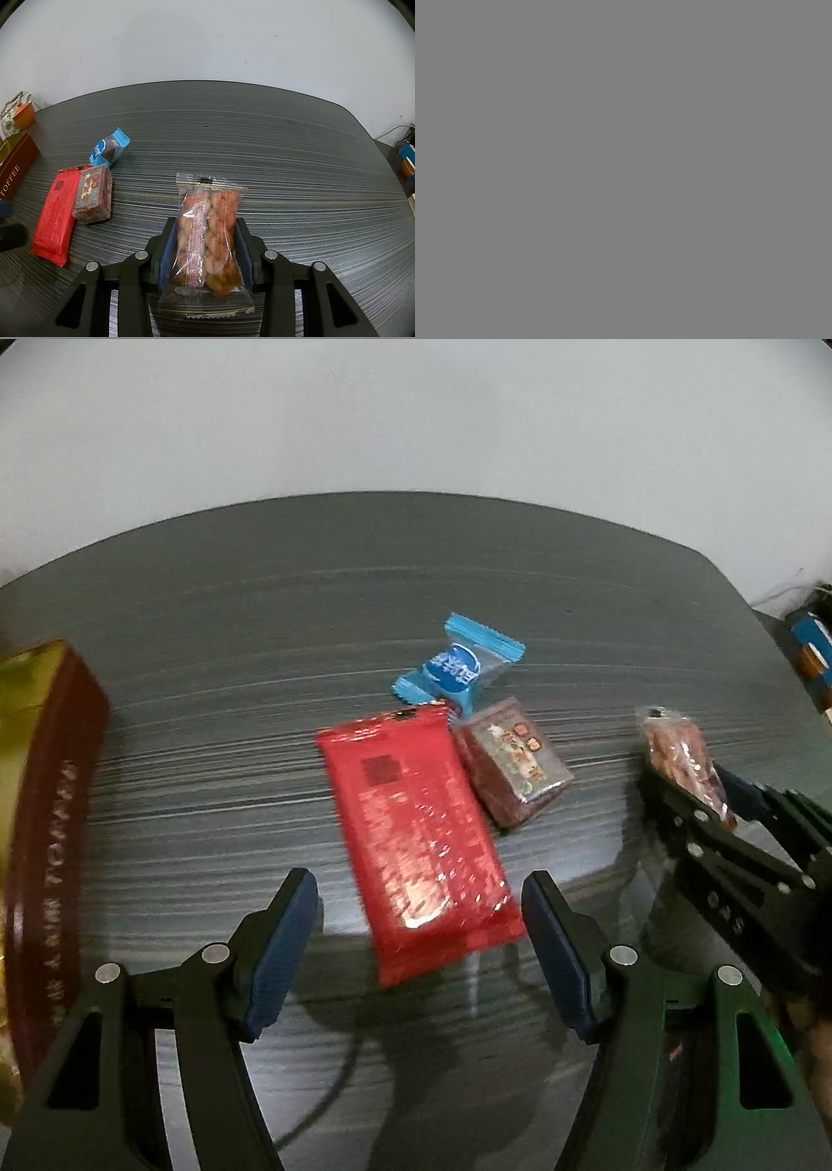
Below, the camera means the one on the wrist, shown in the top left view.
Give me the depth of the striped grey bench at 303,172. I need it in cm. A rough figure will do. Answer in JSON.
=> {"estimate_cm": 19}
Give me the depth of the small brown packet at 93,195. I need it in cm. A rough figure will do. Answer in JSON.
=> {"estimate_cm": 13}
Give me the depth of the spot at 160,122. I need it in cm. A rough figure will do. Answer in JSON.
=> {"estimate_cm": 25}
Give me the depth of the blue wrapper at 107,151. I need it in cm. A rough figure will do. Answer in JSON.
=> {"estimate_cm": 17}
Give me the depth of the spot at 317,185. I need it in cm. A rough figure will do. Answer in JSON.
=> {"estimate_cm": 17}
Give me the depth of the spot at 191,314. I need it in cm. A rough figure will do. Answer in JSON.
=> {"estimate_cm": 7}
